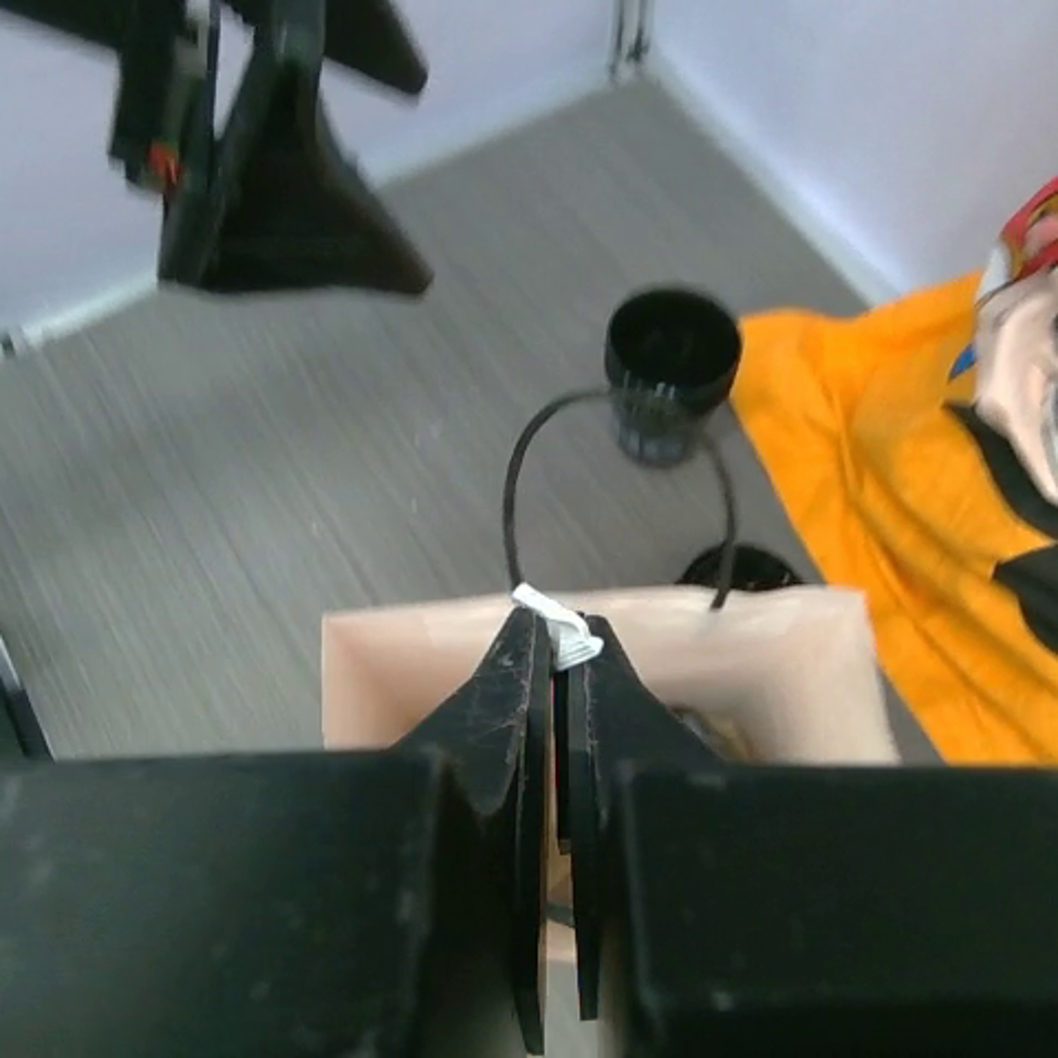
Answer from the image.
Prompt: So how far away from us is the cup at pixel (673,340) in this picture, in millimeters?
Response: The camera is 615 mm from the cup at pixel (673,340).

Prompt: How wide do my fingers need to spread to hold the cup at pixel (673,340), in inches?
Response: I'd estimate 3.2 in.

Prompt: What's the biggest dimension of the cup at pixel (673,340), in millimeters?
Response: Roughly 130 mm.

